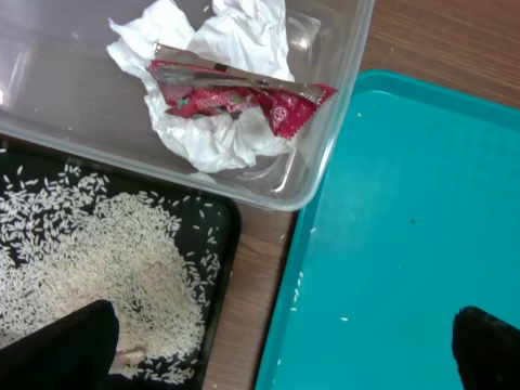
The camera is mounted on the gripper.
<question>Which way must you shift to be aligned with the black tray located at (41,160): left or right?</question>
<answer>left</answer>
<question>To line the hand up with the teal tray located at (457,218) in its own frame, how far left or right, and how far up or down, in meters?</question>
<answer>right: 0.163 m, then down: 0.094 m</answer>
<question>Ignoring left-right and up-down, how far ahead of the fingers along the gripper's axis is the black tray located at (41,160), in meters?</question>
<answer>around 0.206 m</answer>
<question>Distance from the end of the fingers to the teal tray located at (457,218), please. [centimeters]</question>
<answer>around 29.1 cm</answer>
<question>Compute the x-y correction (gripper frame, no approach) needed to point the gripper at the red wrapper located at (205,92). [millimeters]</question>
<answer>left: 60 mm, then up: 27 mm</answer>
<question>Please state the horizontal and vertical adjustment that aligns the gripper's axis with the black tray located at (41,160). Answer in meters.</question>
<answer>left: 0.207 m, then down: 0.031 m</answer>
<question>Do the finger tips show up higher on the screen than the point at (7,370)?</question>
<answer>yep</answer>
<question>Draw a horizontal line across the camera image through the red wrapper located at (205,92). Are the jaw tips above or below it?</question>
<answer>below</answer>
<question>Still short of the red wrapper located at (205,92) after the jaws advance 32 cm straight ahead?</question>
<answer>nope</answer>
